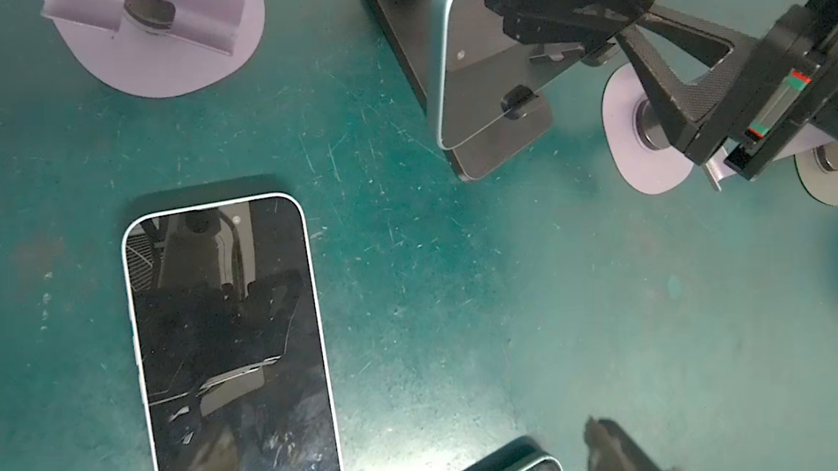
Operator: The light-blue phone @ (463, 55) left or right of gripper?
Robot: right
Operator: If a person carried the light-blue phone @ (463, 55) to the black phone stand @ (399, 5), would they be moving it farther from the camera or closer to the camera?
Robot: farther
